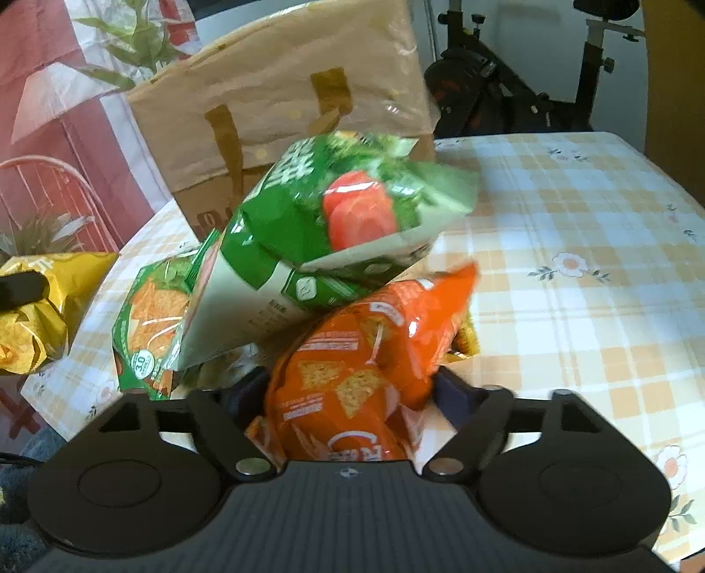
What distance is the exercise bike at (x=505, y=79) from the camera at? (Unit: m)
I'd estimate 0.934 metres.
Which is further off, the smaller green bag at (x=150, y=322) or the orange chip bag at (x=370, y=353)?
The smaller green bag is more distant.
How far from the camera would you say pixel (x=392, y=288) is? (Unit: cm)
Pixel (x=392, y=288) sits about 13.1 centimetres away.
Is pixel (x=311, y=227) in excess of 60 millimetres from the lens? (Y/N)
Y
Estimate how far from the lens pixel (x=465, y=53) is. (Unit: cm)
The camera is 96.6 centimetres from pixel (x=465, y=53).
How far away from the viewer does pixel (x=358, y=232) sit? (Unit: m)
0.118 metres, roughly.
